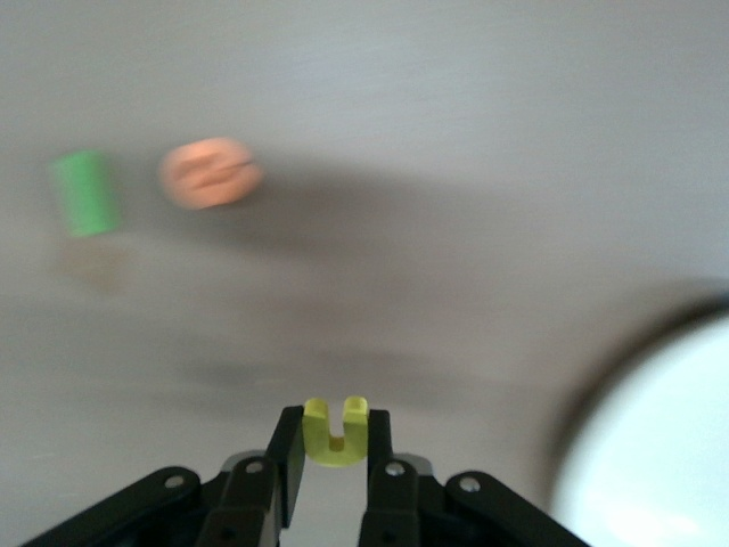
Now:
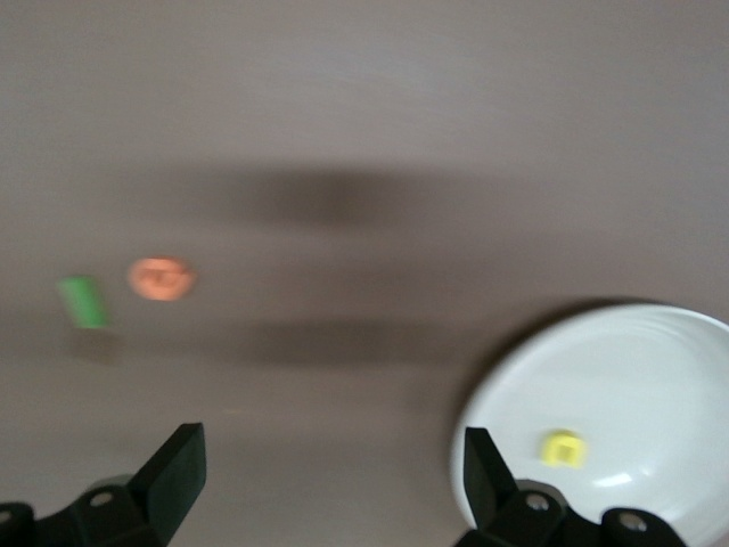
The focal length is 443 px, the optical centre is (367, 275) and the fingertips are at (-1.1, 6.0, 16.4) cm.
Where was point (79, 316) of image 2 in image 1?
[76, 216]
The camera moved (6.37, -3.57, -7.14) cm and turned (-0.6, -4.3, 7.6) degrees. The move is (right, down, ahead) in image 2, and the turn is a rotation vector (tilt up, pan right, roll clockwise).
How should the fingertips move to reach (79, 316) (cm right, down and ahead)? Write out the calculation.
Match in image 1: (76, 216)
Lens distortion: small
Corrected for the turn = (76, 216) rotated by (0.6, 4.3, -7.6) degrees = (116, 249)
Shift in y = 249 - 316 = -67 px
Pixels from centre = 249 - 275 = -26 px
Depth = (focal length * move down - pixels from centre * move ahead) / shift = (443 * (-3.57) - (-26) * (-7.14)) / (-67) = (-1581.51 - 185.64) / (-67) = -1767.15 / (-67) = 26.4 cm
Right of the camera ~ -17.4 cm
Down from the camera ~ 2.5 cm
From the fingertips = (right, down, depth) - fingertips = (-17.4, 2.5, 26.4) - (-1.1, 6.0, 16.4) = (-16.3, -3.5, 10.0) cm
Between the fingers? no
